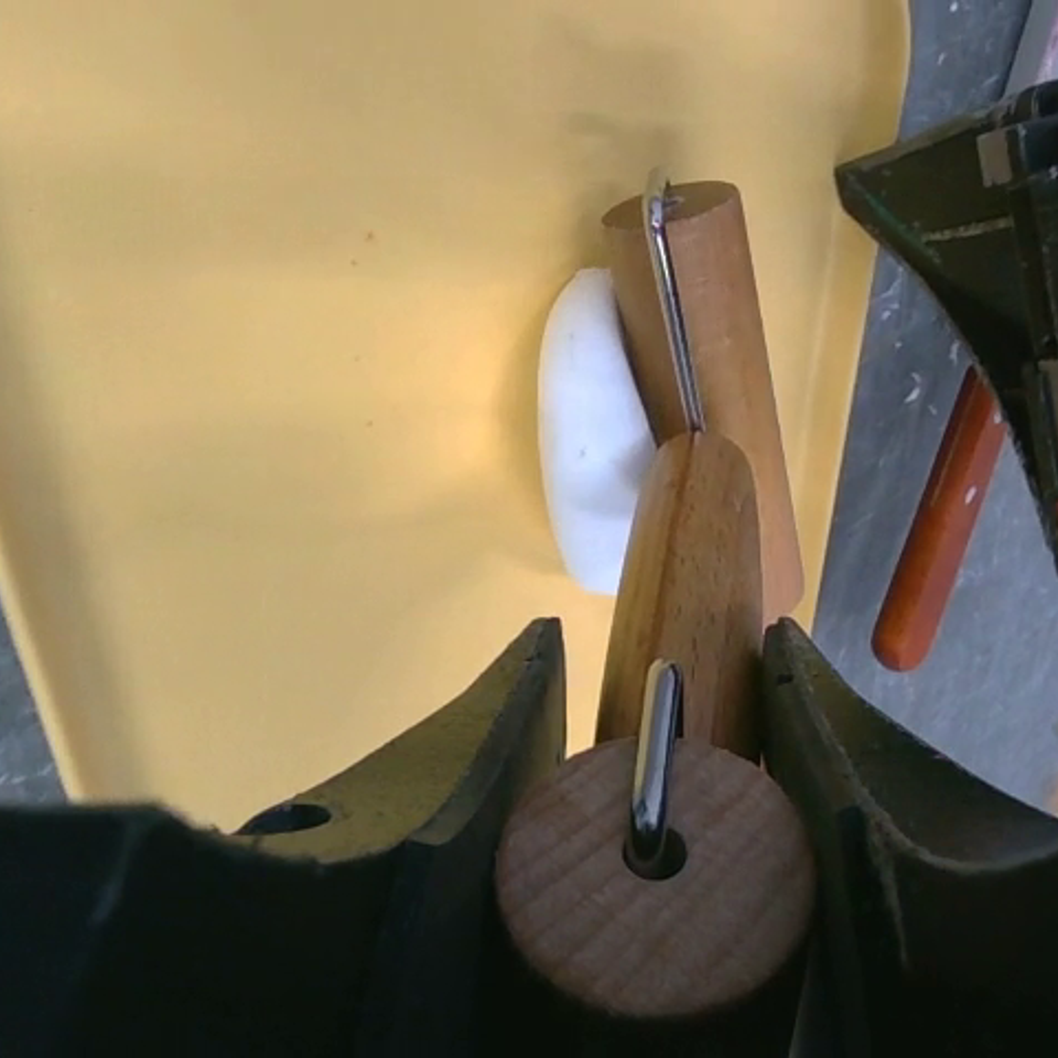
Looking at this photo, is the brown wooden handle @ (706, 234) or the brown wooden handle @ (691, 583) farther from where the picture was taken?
the brown wooden handle @ (706, 234)
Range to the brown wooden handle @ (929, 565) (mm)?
approx. 346 mm
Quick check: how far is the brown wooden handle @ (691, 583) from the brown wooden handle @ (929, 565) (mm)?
approx. 224 mm
